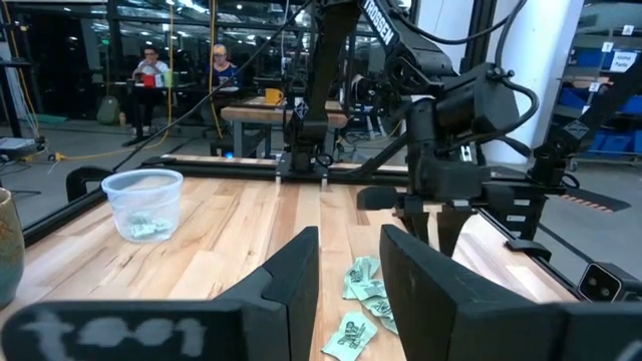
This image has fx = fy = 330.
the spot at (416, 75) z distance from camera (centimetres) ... 39.7
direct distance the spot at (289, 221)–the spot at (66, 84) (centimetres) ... 478.8
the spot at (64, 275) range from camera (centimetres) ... 38.7
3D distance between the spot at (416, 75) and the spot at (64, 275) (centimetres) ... 49.0
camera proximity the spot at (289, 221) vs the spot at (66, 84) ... spot at (289, 221)
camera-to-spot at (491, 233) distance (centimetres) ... 57.9
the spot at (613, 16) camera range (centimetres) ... 372.7
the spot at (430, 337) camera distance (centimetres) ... 7.0
